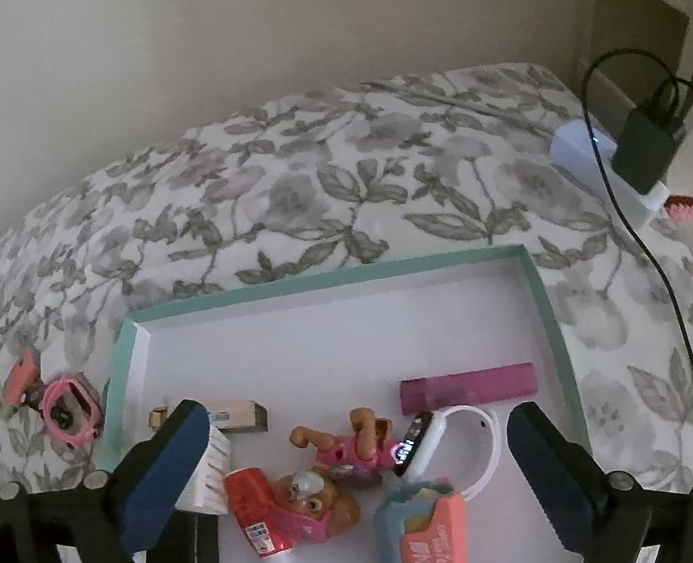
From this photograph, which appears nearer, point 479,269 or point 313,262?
point 479,269

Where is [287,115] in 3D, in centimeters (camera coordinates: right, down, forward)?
(-7.0, -19.7, 39.2)

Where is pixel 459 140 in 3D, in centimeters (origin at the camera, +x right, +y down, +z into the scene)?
(10.6, -13.5, 31.3)

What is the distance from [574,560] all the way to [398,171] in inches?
12.45

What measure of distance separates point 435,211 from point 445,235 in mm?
25

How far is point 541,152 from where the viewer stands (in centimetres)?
28.8

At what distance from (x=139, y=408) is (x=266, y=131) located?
1.031 ft

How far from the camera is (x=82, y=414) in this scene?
0.784 ft

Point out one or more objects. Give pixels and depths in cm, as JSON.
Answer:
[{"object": "black box", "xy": [188, 553], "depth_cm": 14.3}, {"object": "magenta bar", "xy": [466, 389], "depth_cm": 18.7}, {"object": "tan box", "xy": [237, 415], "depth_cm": 19.3}, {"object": "white ribbed block", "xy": [211, 471], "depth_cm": 17.1}, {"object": "white smartwatch", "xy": [455, 442], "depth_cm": 18.1}, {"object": "pink toy pup", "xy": [343, 448], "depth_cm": 16.6}]

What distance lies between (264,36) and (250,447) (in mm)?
464

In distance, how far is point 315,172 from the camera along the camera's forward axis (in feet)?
1.049

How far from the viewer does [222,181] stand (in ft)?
1.141

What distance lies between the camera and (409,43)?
408mm

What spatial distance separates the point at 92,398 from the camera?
0.235 m

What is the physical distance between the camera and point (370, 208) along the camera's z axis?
0.286 m

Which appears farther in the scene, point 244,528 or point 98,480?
point 244,528

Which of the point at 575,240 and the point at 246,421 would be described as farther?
the point at 575,240

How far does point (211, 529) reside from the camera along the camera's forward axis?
166 mm
